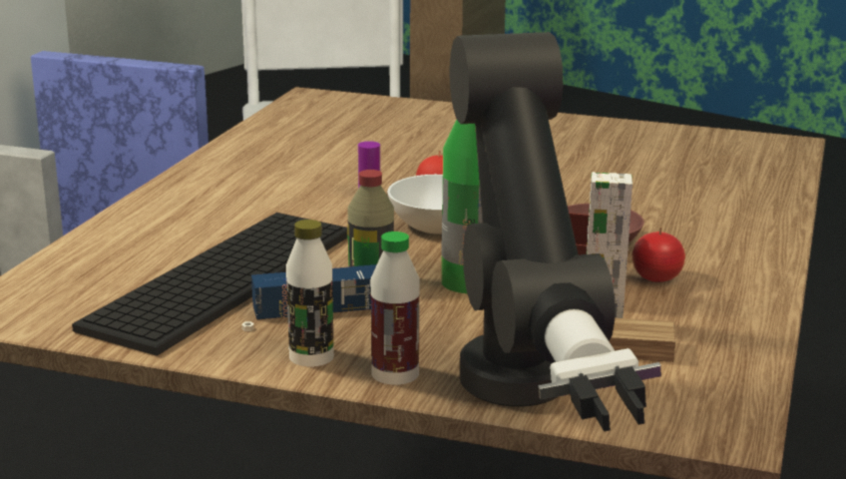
[request] Tell me the distance from the viewpoint to the bottle at (309, 297). Roughly is fine.
[reply] 148 cm
[request] the box at (611, 227) further than 260 cm from cam
(yes/no)
[reply] no
[request] Tell me the distance between the camera and the keyboard at (200, 287). Roughly is fine.
[reply] 167 cm
[request] Of point (340, 282) and point (476, 429), which is a longer way from the camera?
[reply] point (340, 282)
[request] From this vantage point, how far off is point (330, 218)? Roughly is fine.
[reply] 195 cm
[request] So how far away from us is point (782, 432) in this picture? Roughly is fine.
[reply] 138 cm
[request] Which one's further back, point (550, 307) or point (760, 358)?
[reply] point (760, 358)
